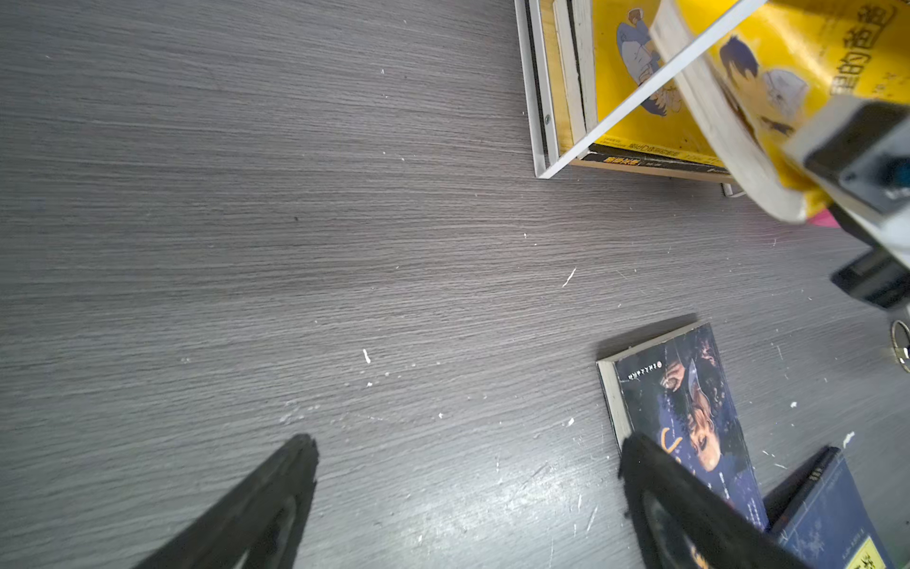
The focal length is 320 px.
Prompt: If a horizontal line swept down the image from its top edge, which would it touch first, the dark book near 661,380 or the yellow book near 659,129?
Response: the yellow book

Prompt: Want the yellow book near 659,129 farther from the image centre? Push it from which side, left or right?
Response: left

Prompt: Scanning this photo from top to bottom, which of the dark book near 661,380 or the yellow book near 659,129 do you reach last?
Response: the dark book

